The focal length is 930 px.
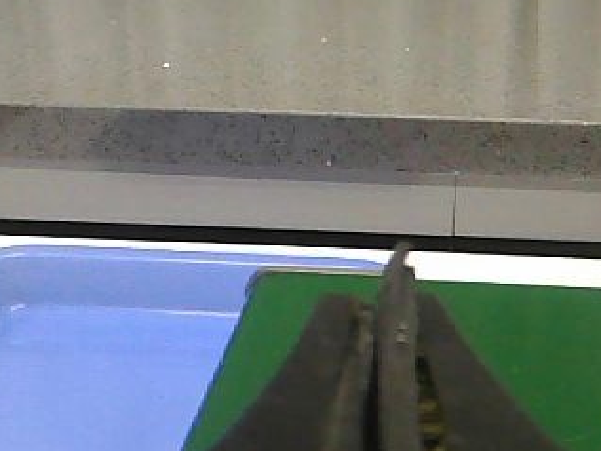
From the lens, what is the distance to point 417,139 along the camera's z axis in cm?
60.4

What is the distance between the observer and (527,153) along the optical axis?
597 mm

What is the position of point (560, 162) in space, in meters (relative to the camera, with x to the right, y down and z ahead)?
(0.170, -0.040, 0.598)

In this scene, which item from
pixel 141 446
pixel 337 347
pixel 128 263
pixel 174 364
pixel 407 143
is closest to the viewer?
pixel 337 347

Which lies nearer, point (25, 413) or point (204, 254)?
point (25, 413)

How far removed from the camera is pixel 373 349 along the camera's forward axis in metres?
0.106

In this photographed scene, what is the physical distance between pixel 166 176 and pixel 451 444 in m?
0.579

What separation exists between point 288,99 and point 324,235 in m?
0.098

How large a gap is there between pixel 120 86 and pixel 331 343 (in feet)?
1.934

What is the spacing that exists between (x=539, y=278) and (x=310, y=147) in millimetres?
171

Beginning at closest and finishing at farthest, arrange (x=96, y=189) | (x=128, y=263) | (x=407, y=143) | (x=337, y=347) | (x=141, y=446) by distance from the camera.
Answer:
(x=337, y=347)
(x=141, y=446)
(x=128, y=263)
(x=407, y=143)
(x=96, y=189)

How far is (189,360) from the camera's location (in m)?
0.511

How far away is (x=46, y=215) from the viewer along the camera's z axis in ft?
2.207

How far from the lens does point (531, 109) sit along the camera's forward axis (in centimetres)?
61.3

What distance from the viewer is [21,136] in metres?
0.641

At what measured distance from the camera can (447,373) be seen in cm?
9.4

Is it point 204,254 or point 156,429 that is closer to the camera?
point 156,429

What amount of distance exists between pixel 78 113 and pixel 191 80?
9.1 centimetres

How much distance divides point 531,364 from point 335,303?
0.287 m

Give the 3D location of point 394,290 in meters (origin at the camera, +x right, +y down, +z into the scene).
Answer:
(0.012, 0.008, 0.117)

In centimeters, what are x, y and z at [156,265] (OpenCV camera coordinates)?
(-8.3, 2.3, 55.6)

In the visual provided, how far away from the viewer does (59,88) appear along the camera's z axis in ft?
2.190

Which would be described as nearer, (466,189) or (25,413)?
(25,413)
